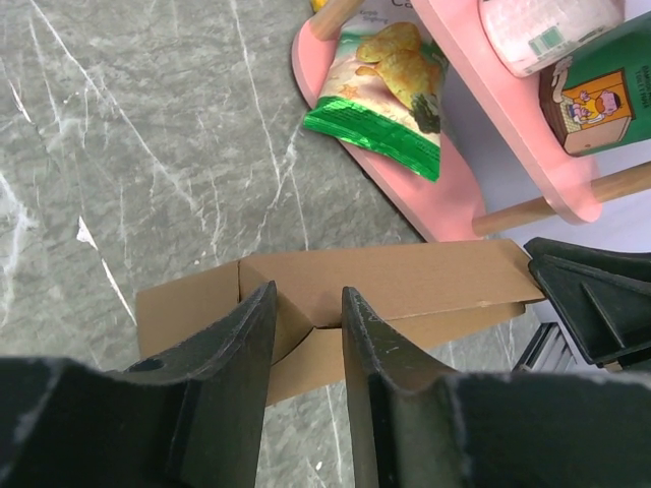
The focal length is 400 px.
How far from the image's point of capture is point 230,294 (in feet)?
0.627

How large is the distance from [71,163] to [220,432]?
1.051ft

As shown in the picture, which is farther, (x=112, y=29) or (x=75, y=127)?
(x=112, y=29)

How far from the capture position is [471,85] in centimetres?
37.2

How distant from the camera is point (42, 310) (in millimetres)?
280

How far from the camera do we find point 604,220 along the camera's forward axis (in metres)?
0.633

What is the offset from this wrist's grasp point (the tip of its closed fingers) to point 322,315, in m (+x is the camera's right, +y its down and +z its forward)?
(0.005, 0.010, 0.013)

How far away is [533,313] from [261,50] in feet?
2.047

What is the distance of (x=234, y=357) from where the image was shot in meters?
0.082

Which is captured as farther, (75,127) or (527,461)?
(75,127)

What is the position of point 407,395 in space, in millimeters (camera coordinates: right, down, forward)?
(9, 16, 42)

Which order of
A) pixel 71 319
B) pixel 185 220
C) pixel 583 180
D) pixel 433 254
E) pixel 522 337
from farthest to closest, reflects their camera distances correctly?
pixel 522 337 → pixel 583 180 → pixel 185 220 → pixel 71 319 → pixel 433 254

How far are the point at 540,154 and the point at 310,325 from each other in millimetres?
359

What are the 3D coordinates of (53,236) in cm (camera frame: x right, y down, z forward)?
(-20.3, -0.8, 29.5)

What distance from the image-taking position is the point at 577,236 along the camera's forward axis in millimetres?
669

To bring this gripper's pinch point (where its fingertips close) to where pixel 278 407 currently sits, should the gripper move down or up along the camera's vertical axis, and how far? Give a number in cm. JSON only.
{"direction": "down", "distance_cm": 13.3}

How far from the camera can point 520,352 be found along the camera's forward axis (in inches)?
25.86

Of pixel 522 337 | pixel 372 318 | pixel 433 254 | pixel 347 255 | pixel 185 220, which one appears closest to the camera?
pixel 372 318

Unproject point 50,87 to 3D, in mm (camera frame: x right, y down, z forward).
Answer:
(-221, -128, 318)

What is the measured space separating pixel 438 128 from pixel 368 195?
0.387 feet

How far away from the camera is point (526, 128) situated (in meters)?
0.397

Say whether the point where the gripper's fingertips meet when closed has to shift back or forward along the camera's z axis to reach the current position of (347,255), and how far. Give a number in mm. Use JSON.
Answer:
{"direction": "forward", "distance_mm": 64}

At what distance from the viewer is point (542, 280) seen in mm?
285

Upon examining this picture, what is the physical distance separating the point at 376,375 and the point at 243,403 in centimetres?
3.5

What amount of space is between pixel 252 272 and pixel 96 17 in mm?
331

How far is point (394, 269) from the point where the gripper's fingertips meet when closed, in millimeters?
85
